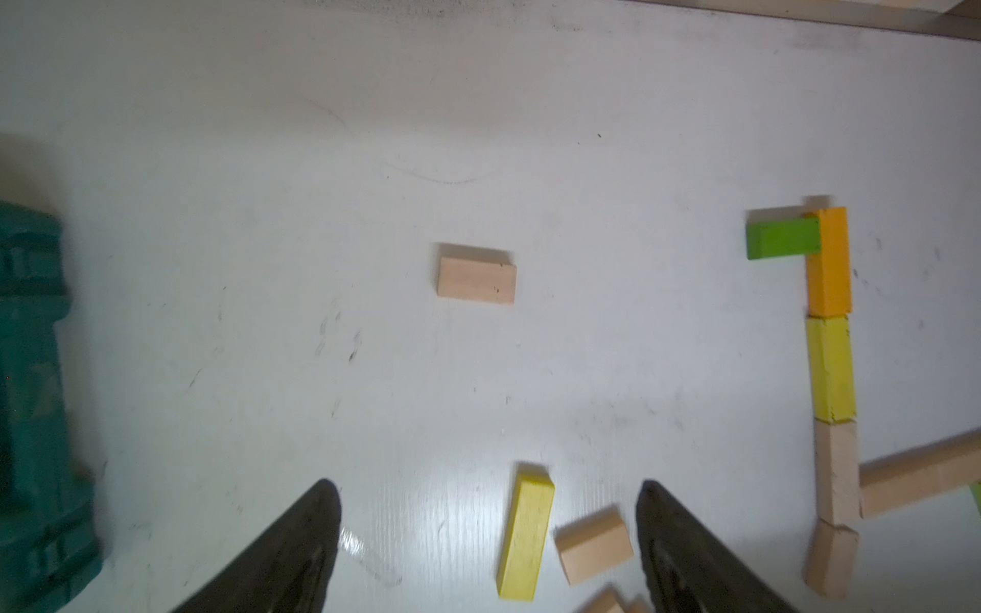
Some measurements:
Quick check: how far is the yellow block located at (526, 533) from the beige block located at (485, 282)? Answer in a sentence.
=> The yellow block located at (526, 533) and the beige block located at (485, 282) are 7.3 inches apart.
How long is the beige block located at (485, 282) at its longest point? Answer in a sentence.
=> Along its longest axis, the beige block located at (485, 282) measures 2.3 inches.
